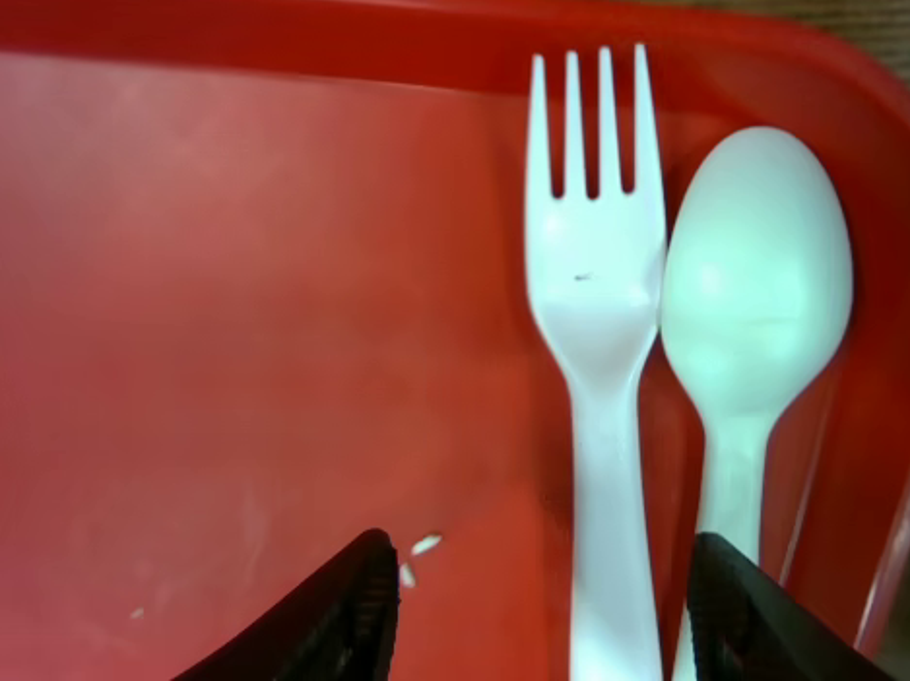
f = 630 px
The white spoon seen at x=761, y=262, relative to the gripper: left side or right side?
right
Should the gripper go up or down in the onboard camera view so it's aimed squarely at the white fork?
up
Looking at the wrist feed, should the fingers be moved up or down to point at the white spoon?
up
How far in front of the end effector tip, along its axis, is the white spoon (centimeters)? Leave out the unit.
2.8
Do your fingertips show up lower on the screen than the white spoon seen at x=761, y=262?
yes
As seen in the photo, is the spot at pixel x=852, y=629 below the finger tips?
yes
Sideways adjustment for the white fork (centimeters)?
0.9 to the right
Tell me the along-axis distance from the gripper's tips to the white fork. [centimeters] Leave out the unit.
3.3
